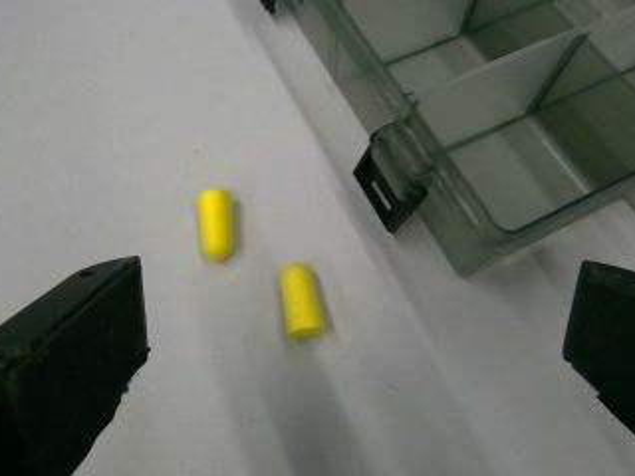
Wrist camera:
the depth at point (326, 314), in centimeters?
The camera is 14.7 cm from point (326, 314).

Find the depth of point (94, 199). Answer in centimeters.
16.6 cm.

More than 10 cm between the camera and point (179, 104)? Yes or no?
Yes.

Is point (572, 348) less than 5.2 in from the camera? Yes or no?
Yes.

